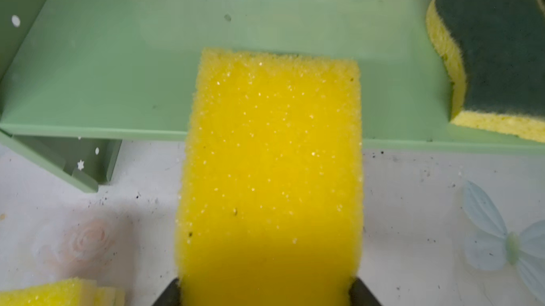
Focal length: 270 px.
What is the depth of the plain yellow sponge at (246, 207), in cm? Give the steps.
Physical size ~ 6.5 cm
Edge pixels: (178, 207), (362, 207)
Apparent size = 362 - 178 = 184 px
Depth = focal length * physical size / apparent size = 270 * 6.5 / 184 = 9.5 cm
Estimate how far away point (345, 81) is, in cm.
10.9
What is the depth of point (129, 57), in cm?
17.7
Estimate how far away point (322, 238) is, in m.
0.090
